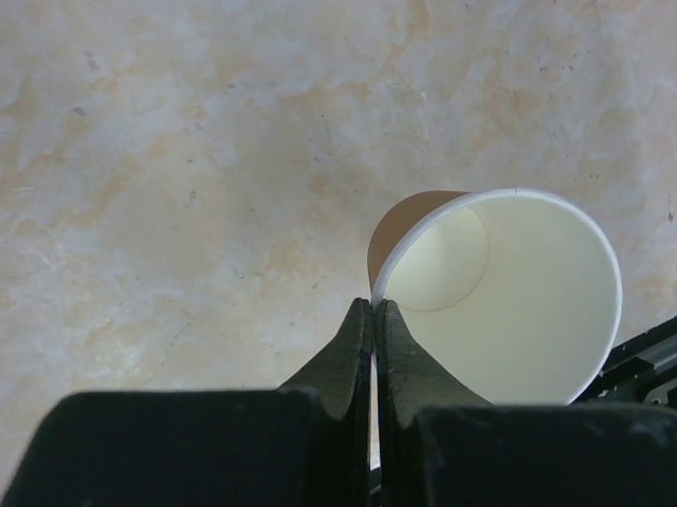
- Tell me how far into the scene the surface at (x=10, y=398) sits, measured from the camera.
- 28.0cm
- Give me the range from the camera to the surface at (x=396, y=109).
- 27.0cm
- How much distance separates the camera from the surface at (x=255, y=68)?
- 25.3cm
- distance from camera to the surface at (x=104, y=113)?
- 24.8cm
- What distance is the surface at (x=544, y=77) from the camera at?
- 27.9cm
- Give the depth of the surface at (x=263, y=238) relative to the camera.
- 27.8cm
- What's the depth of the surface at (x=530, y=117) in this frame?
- 28.4cm
